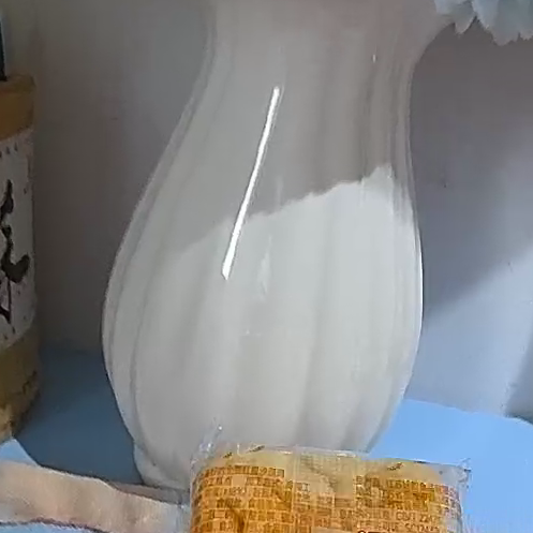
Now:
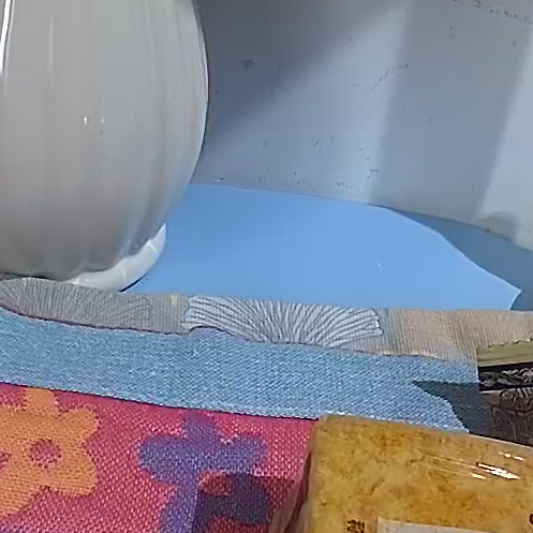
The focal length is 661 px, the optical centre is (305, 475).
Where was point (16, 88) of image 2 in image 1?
[283, 335]
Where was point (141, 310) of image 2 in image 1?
out of view
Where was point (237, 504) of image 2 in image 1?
out of view
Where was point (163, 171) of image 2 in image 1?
[386, 414]
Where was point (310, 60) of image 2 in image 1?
[471, 280]
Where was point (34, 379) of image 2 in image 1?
out of view
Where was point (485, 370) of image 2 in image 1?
out of view
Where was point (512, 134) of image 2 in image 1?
out of view
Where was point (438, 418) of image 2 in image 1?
out of view
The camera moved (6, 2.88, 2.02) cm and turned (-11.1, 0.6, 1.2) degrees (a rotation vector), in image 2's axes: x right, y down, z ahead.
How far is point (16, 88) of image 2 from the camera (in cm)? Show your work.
In image 1: (283, 335)
Lens distortion: too large to triangulate
Depth by eye ≈ 12.5 cm
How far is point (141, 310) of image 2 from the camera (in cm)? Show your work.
In image 1: out of view, so can't triangulate
Depth by eye ≈ 18.0 cm
